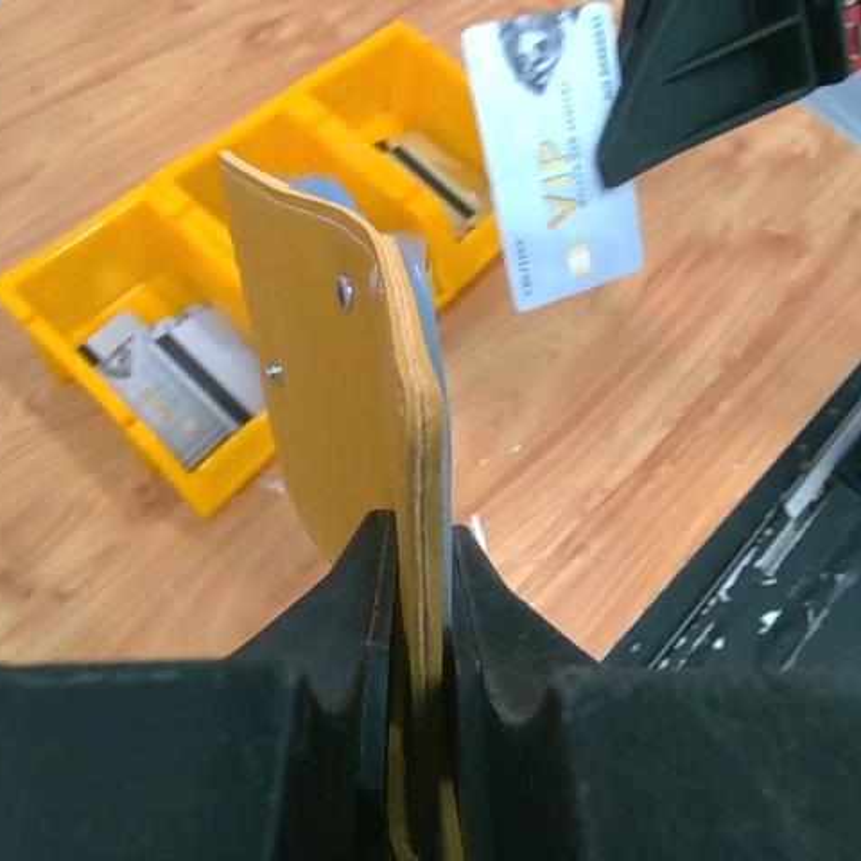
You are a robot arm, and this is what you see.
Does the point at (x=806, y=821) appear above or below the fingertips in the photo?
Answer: Below.
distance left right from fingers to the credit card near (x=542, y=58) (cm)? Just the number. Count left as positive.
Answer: -3.1
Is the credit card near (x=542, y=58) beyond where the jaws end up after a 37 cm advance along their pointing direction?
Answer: Nope.
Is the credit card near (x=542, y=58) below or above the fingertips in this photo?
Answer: Above.
